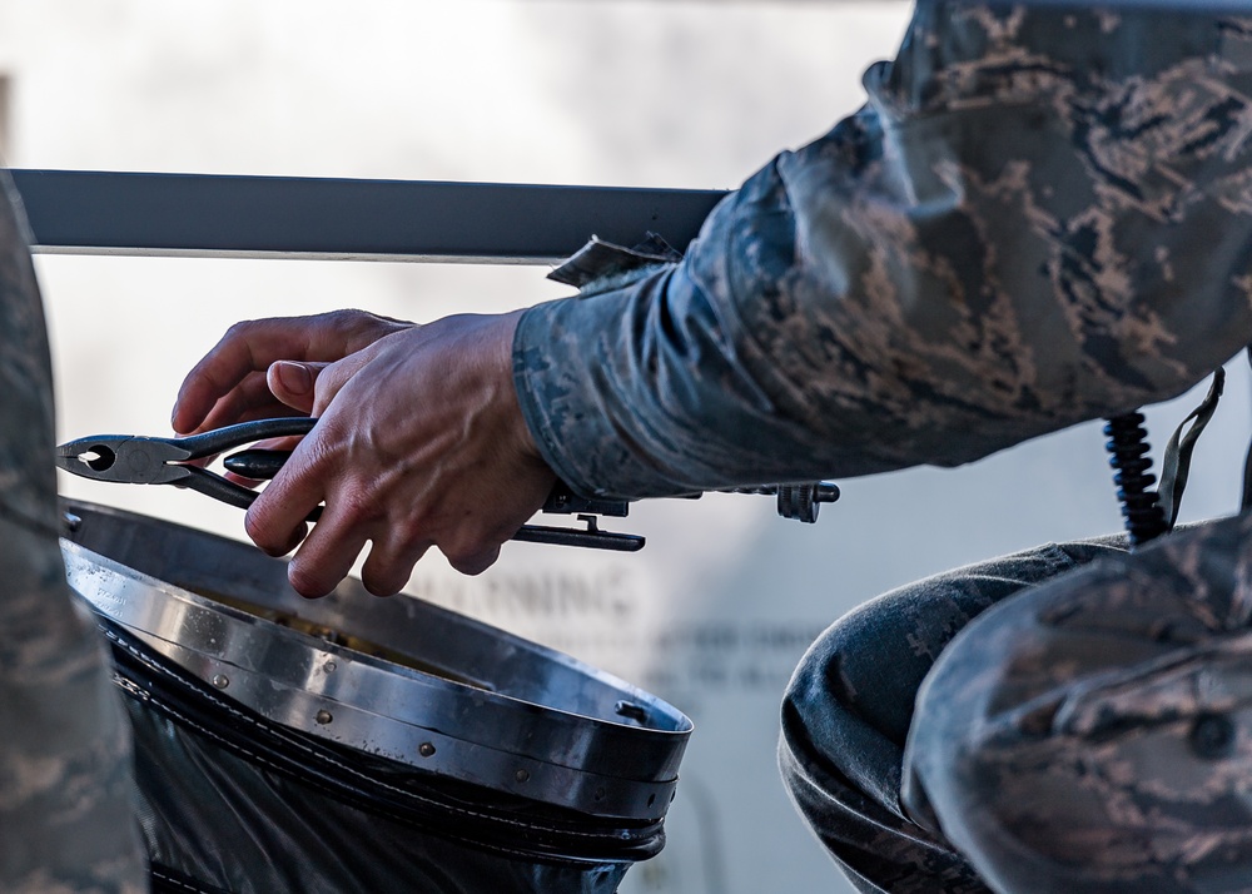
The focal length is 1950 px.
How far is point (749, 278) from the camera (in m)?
0.650
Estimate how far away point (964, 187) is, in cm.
62.6
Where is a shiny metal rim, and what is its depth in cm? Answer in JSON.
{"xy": [383, 699], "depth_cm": 74.4}
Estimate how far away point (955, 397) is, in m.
0.647
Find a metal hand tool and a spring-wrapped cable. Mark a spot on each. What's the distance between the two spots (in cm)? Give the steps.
Metal hand tool: at (269, 461), depth: about 77.3 cm
Spring-wrapped cable: at (1133, 476), depth: about 73.4 cm
Gap across the image: about 33.2 cm
Depth gap = 77.3 - 73.4 = 3.9 cm
Distance = sqrt(gap across the image^2 + depth gap^2) = sqrt(33.2^2 + 3.9^2) = 33.4 cm
